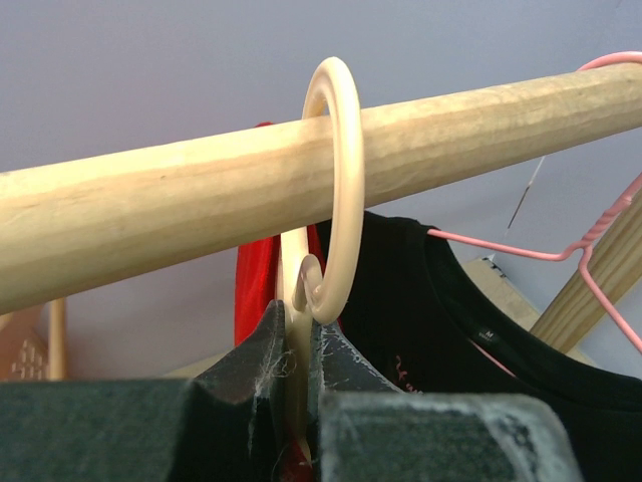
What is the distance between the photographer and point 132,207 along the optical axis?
8.0cm

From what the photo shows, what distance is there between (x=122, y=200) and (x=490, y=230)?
87.9 cm

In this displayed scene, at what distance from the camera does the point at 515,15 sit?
514mm

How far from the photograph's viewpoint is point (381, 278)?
0.33 m

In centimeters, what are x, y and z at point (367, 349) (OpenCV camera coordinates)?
(3.9, 10.0, 37.2)

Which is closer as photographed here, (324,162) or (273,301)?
(324,162)

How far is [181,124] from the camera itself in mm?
411

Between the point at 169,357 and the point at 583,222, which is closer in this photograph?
the point at 169,357

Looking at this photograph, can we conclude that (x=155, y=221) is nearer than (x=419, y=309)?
Yes

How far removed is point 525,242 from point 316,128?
869mm

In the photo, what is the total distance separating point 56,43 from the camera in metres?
0.32

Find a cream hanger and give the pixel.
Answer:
(336, 191)

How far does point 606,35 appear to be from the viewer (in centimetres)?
60.8

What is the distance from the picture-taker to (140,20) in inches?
13.19

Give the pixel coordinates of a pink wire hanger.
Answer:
(562, 256)

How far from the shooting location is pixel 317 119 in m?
0.10

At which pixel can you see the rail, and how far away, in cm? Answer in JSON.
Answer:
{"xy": [201, 206], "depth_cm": 8.6}

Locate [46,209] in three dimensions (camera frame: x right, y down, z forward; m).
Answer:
(-0.053, -0.007, 0.074)

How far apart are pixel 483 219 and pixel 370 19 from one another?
20.31 inches

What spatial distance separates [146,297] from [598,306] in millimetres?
545
